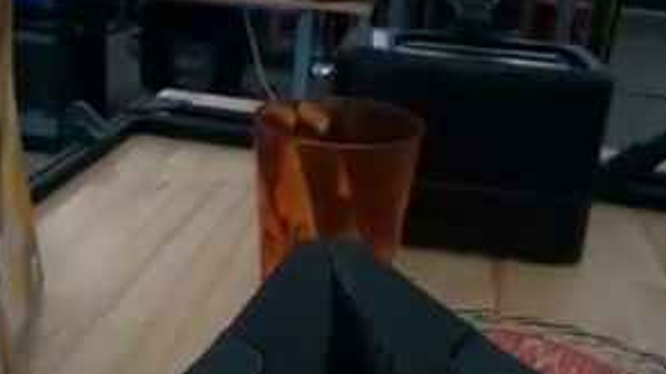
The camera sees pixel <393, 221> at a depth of 373 millimeters.
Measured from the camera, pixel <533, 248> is 604 millimeters away.
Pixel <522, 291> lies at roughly 570 millimeters from the camera.
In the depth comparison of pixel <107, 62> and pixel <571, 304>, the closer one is pixel <571, 304>.
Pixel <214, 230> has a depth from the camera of 609 millimeters.
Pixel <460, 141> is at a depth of 581 millimeters.
